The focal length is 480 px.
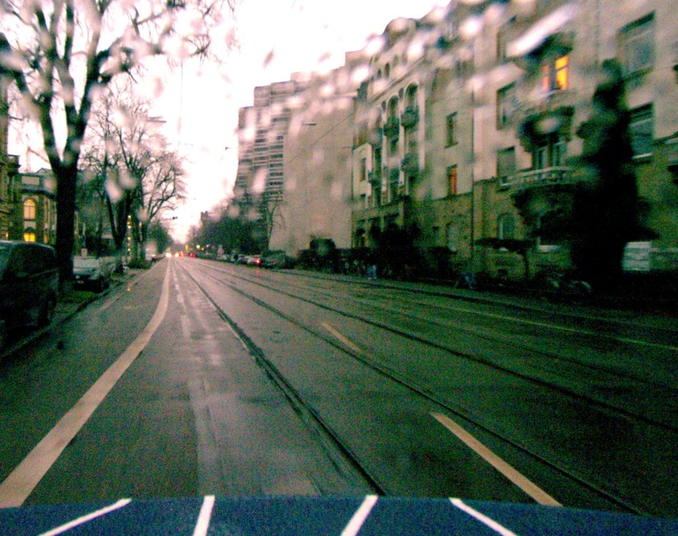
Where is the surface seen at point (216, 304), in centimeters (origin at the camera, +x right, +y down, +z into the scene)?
(-386, 115, 1458)

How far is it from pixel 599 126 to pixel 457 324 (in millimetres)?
9095

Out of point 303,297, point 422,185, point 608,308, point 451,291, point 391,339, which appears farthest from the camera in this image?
point 422,185

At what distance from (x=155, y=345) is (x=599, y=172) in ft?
47.9

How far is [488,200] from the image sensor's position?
3118 cm

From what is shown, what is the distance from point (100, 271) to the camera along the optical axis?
58.6 ft

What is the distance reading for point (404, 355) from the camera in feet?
26.8

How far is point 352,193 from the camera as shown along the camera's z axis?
56.8 metres

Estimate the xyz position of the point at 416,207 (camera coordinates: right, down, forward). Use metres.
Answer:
(5.01, -4.28, 36.62)

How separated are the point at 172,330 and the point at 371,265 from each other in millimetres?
20152

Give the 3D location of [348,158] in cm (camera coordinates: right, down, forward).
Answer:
(57, -1246, 5677)

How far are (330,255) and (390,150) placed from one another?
10490 mm

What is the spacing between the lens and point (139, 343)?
26.9 feet

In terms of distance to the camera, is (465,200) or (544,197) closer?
(544,197)

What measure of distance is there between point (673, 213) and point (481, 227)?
1069 centimetres

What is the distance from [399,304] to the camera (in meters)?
16.6

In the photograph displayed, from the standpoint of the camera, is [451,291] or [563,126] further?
[563,126]

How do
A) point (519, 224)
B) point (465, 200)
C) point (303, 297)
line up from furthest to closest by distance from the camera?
1. point (465, 200)
2. point (519, 224)
3. point (303, 297)

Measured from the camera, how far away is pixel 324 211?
64456 millimetres

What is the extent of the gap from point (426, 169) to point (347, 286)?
15581 millimetres

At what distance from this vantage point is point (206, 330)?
9.55 metres

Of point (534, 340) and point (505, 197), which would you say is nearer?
point (534, 340)

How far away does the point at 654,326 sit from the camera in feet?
44.4
